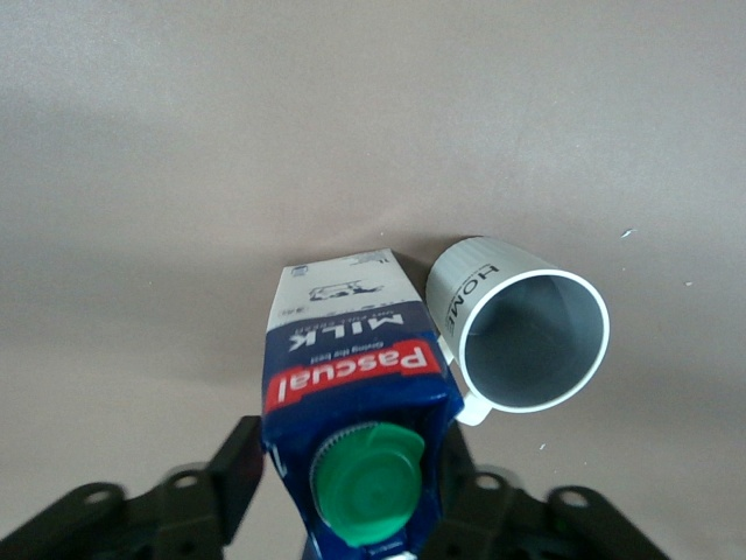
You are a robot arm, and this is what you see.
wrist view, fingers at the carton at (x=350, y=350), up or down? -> up
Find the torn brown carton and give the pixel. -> I can't answer that: there isn't a torn brown carton in the photo.
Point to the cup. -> (x=525, y=338)
